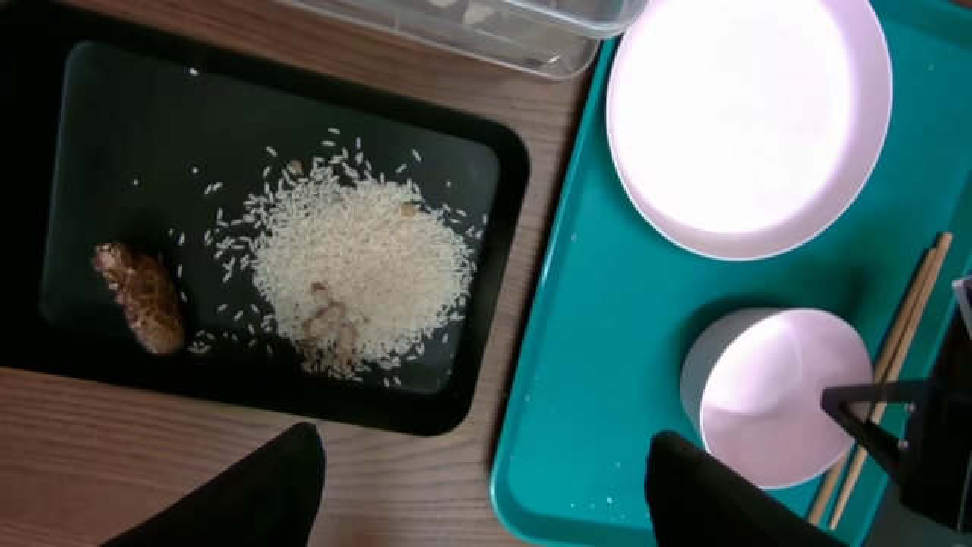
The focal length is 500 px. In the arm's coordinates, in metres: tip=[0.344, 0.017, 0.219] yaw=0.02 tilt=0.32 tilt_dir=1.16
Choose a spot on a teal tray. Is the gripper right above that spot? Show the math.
Teal tray: pixel (632, 295)
Spot straight below the gripper: (438, 272)
Offset right in the image ≈ 0.131 m
Offset up in the image ≈ -0.018 m
Image right, in the arm's axes = (cos(yaw), sin(yaw)) = (cos(0.02), sin(0.02)) = (1.000, 0.020)
Image up, in the arm's axes = (-sin(yaw), cos(yaw)) = (-0.020, 1.000)
Move = offset right × image right + offset up × image up = 0.131 × (1.000, 0.020) + (-0.018) × (-0.020, 1.000) = (0.131, -0.015) m
Target = tip + move = (0.344, 0.017) + (0.131, -0.015) = (0.475, 0.002) m
Distance to move = √(0.131² + (-0.015)²) = 0.132 m
Lined up (within 0.02 m)? 0.132 ≥ 0.02, so no
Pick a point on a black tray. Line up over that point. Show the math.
Black tray: pixel (140, 120)
Spot straight below the gripper: (438, 272)
Offset right in the image ≈ -0.167 m
Offset up in the image ≈ 0.089 m
Image right, in the arm's axes = (cos(yaw), sin(yaw)) = (cos(0.02), sin(0.02)) = (1.000, 0.020)
Image up, in the arm's axes = (-sin(yaw), cos(yaw)) = (-0.020, 1.000)
Move = offset right × image right + offset up × image up = -0.167 × (1.000, 0.020) + 0.089 × (-0.020, 1.000) = (-0.169, 0.086) m
Target = tip + move = (0.344, 0.017) + (-0.169, 0.086) = (0.175, 0.103) m
Distance to move = √((-0.169)² + 0.086²) = 0.190 m
Lined up already (within 0.02 m)? 0.190 ≥ 0.02, so no
